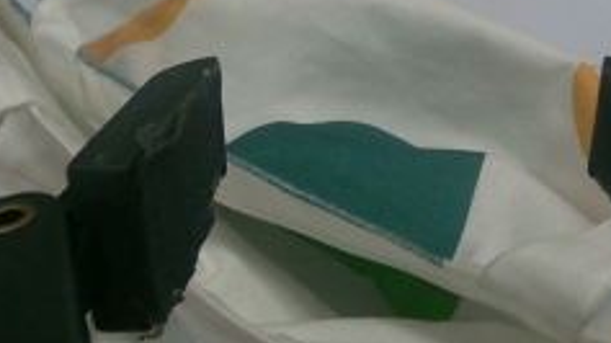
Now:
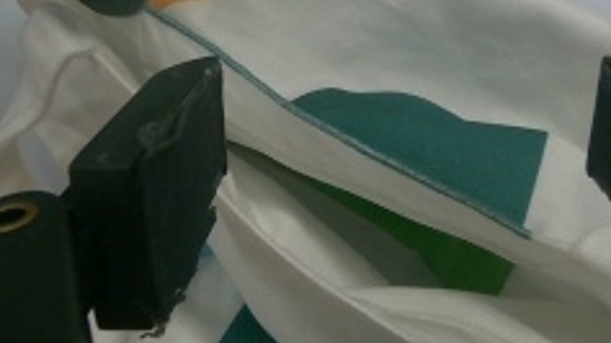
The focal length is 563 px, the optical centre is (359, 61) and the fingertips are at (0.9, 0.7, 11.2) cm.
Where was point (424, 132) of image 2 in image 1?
[367, 161]
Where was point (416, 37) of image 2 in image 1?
[361, 66]
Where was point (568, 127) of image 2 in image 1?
[512, 147]
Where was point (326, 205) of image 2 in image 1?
[274, 238]
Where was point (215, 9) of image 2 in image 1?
[164, 49]
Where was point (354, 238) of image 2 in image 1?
[302, 271]
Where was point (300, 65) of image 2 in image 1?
[249, 101]
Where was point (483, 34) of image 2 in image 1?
[426, 60]
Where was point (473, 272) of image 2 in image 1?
[423, 295]
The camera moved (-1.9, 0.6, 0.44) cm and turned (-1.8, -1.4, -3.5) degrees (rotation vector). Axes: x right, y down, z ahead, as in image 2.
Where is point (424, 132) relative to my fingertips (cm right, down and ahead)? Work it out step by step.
In image 1: (367, 161)
Lens distortion: small
Without the rotation = (367, 161) rotated by (1.8, 1.4, 3.5) degrees = (375, 144)
Disparity in x = 375 - 424 = -49 px
Pixels from centre = 375 - 359 = 16 px
Depth = (focal length · move right - pixels from centre · move ahead) / disparity = (563 · (-1.9) - 16 · 0.44) / (-49) = (-1069.7 - 7.04) / (-49) = -1076.74 / (-49) = 22.0 cm
Right of the camera = (x - centre x) · depth / focal length = (424 - 359) · 22.0 / 563 = 2.5 cm
Down from the camera = (y - centre y) · depth / focal length = (132 - 61) · 22.0 / 563 = 2.8 cm
From the fingertips = (right, down, depth) - fingertips = (2.5, 2.8, 22.0) - (0.9, 0.7, 11.2) = (1.6, 2.1, 10.8) cm
Would the fingertips close on that exact spot? no
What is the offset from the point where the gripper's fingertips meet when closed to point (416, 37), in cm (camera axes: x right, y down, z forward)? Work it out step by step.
In image 1: (361, 66)
Lens distortion: small
Without the rotation = (361, 66) rotated by (1.8, 1.4, 3.5) degrees = (375, 49)
Disparity in x = 375 - 416 = -41 px
Pixels from centre = 375 - 359 = 16 px
Depth = (focal length · move right - pixels from centre · move ahead) / disparity = (563 · (-1.9) - 16 · 0.44) / (-41) = (-1069.7 - 7.04) / (-41) = -1076.74 / (-41) = 26.3 cm
Right of the camera = (x - centre x) · depth / focal length = (416 - 359) · 26.3 / 563 = 2.7 cm
Down from the camera = (y - centre y) · depth / focal length = (37 - 61) · 26.3 / 563 = -1.1 cm
From the fingertips = (right, down, depth) - fingertips = (2.7, -1.1, 26.3) - (0.9, 0.7, 11.2) = (1.8, -1.8, 15.1) cm
Would the fingertips close on that exact spot? no
